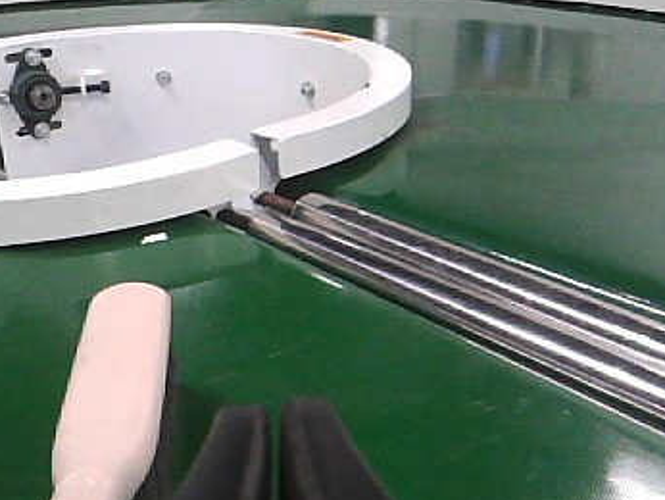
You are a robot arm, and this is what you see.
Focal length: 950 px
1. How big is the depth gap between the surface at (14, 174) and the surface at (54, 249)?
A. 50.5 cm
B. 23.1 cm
A
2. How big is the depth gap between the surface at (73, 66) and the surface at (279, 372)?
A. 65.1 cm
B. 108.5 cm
A
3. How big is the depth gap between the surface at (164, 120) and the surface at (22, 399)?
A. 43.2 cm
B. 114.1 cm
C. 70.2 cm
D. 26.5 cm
C
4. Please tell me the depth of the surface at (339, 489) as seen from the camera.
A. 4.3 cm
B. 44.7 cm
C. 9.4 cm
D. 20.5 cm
C
